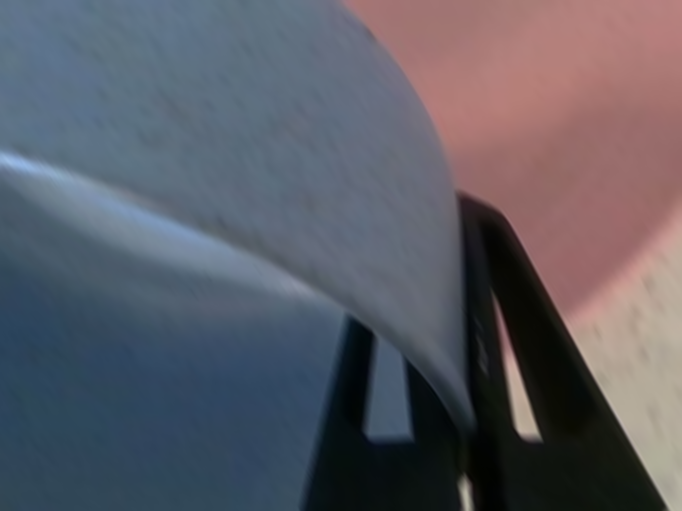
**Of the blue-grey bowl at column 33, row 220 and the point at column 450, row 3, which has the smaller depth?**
The blue-grey bowl at column 33, row 220.

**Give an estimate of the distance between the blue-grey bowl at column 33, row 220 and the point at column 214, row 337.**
5.0 cm.

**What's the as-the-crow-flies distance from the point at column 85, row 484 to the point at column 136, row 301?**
4.4 cm.

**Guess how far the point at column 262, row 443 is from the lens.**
16.5 cm.

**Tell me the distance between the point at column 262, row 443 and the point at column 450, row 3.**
12.7 cm.

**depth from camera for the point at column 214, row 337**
17.6 cm.

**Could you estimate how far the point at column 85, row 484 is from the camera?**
16.0 cm.

